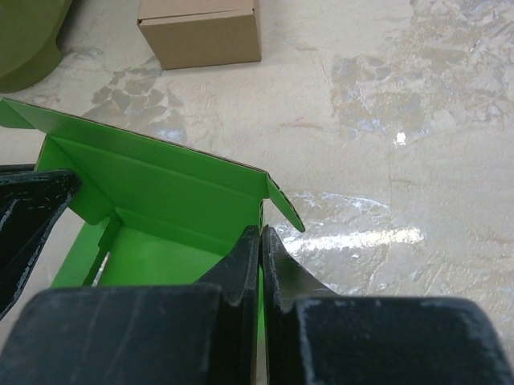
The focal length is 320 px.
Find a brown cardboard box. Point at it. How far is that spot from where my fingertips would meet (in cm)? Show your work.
Where the fingertips would meet: pixel (260, 235), depth ~ 14.9 cm
Brown cardboard box: pixel (188, 34), depth ~ 24.9 cm
Forward = object depth - fingertip depth = 24.9 - 14.9 = 10.0 cm
Right of the fingertips ~ -5.8 cm
Down from the fingertips ~ -14.8 cm
Distance = sqrt(forward**2 + right**2 + down**2) = sqrt(10.0**2 + (-5.8)**2 + (-14.8)**2) = 18.8 cm
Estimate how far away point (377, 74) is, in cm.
26.7
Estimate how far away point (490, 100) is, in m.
0.250
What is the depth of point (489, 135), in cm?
24.1
